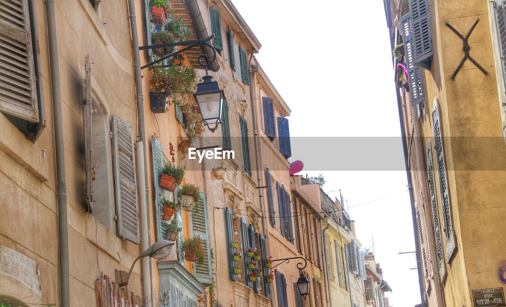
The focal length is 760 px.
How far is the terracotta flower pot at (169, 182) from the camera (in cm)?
1085.2
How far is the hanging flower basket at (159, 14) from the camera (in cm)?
1214.1
